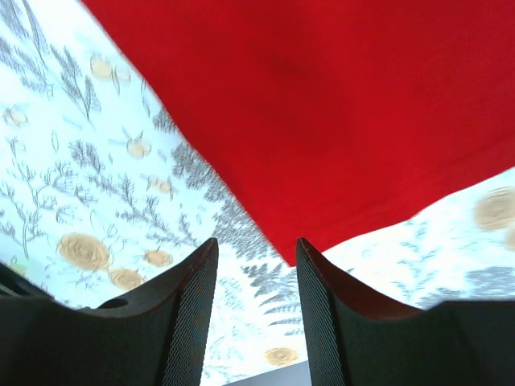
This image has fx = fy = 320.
L/R offset from the gripper to the red t-shirt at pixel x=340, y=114 (inches; count left as positive): -1.9
the red t-shirt offset from fingertips along pointing direction (inches): 2.8
